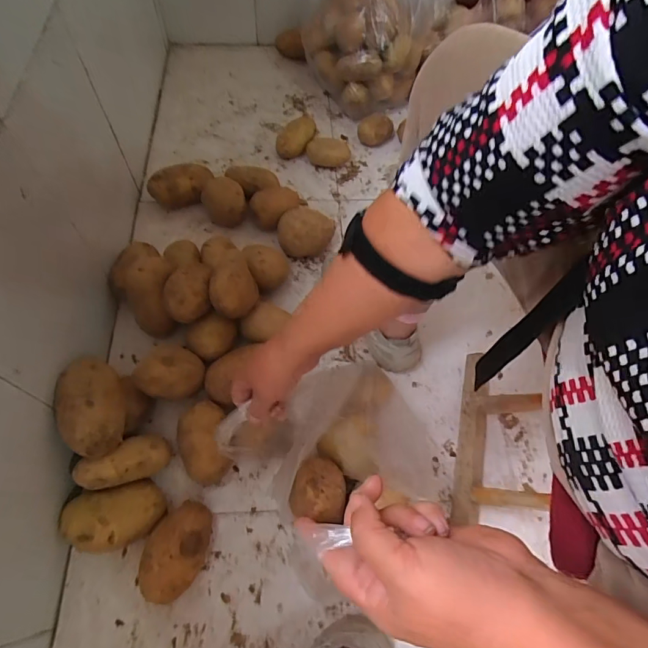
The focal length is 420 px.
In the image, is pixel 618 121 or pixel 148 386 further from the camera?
pixel 148 386

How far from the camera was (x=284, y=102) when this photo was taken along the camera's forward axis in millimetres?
1049

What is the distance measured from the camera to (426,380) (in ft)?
2.323

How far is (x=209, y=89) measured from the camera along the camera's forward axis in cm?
103.1

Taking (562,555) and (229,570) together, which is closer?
(562,555)

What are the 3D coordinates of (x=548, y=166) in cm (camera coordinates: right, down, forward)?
(10.8, -7.6, 20.4)

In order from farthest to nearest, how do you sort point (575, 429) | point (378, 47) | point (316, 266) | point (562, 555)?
point (378, 47) → point (316, 266) → point (562, 555) → point (575, 429)

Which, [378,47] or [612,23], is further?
[378,47]

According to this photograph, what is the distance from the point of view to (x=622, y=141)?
0.175 metres

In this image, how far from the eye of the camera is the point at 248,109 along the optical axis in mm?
1033

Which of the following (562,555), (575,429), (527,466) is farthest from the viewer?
(527,466)

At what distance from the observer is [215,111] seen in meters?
1.012

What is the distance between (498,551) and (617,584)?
0.467 feet

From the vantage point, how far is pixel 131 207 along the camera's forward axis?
0.843 m

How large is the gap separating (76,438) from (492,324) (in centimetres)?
67.7

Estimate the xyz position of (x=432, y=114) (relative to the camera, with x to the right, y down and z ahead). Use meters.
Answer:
(0.117, -0.227, 0.459)

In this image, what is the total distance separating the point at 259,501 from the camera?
608 mm

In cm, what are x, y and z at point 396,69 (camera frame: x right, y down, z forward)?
(16.3, -57.3, 95.7)

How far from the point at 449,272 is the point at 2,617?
0.640 m

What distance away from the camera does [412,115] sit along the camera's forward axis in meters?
0.456

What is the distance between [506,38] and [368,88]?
60.8 centimetres

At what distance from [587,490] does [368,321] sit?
7.57 inches

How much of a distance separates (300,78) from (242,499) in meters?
1.008
